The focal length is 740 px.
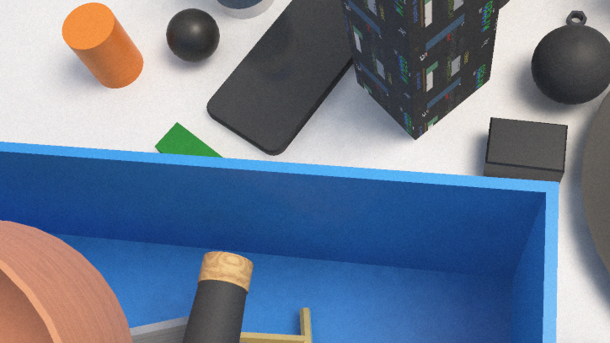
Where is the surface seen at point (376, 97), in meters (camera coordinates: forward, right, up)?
(0.562, 0.054, 0.056)

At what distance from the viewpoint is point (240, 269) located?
425 millimetres

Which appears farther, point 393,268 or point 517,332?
point 393,268

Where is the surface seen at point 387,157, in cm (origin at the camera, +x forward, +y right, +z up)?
(55.2, 6.2, 1.1)

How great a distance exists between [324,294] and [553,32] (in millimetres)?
243

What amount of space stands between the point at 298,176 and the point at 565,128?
0.23 m

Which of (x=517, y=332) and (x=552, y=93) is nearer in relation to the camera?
(x=517, y=332)

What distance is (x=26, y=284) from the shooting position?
0.986ft

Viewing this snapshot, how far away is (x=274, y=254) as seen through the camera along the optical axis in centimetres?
53.1

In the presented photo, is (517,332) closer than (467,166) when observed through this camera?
Yes

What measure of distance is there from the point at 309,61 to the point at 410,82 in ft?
0.43

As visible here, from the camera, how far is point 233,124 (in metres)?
0.57

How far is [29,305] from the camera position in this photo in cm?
39.2

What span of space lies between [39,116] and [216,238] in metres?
0.21

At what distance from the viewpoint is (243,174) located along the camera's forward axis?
0.39 meters

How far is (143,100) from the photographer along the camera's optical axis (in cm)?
60.5

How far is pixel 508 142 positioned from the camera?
511mm
